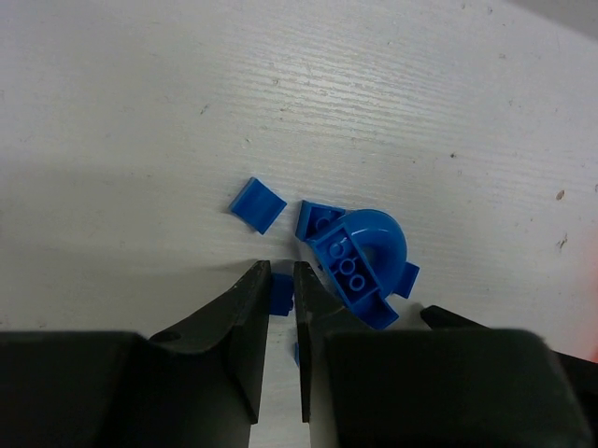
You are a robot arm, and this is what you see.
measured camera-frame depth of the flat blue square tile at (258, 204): 14cm
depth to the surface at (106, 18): 12cm
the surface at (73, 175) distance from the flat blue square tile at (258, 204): 7cm
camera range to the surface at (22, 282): 13cm
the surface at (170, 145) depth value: 13cm
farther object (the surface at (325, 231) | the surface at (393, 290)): the surface at (393, 290)
